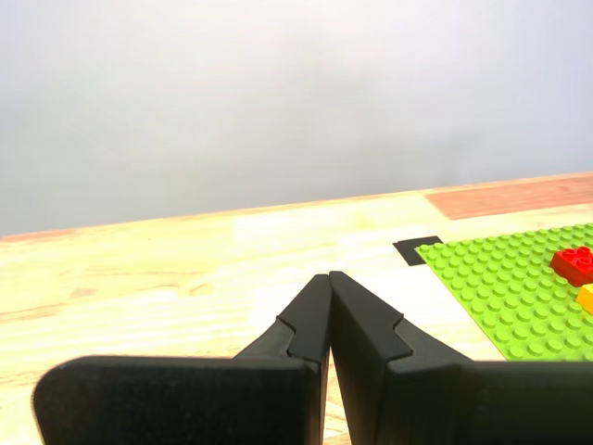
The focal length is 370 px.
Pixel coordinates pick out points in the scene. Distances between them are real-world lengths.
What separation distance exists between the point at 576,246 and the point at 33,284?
571 millimetres

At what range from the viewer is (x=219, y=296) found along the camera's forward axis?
343 mm

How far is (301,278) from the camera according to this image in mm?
363

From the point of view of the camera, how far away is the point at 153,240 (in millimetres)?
438

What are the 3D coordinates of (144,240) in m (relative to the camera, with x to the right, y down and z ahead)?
(-0.181, 0.023, 0.439)

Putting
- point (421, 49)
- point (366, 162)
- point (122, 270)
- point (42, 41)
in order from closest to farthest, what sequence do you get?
point (122, 270), point (42, 41), point (421, 49), point (366, 162)

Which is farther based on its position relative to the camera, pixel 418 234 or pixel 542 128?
pixel 542 128

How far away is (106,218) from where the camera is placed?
1.031 meters

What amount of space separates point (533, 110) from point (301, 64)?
2.358 ft

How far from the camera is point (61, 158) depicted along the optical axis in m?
0.937

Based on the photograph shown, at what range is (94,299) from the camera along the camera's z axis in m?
0.344

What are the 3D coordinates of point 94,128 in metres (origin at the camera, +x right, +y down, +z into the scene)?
(-0.503, -0.236, 0.914)

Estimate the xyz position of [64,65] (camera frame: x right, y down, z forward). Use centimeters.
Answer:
(-53.4, -36.4, 84.0)

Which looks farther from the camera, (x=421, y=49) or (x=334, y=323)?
(x=421, y=49)

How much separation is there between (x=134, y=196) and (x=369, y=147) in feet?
2.228

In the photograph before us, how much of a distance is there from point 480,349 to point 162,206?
0.934 meters

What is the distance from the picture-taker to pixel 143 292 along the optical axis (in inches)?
13.90

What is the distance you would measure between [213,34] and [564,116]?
3.466 ft

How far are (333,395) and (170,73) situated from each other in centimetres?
85.9

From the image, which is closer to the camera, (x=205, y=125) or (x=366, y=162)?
(x=205, y=125)

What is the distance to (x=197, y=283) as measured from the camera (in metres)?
0.361

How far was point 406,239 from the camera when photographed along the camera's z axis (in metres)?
0.418

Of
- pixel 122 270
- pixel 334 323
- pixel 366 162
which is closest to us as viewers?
pixel 334 323
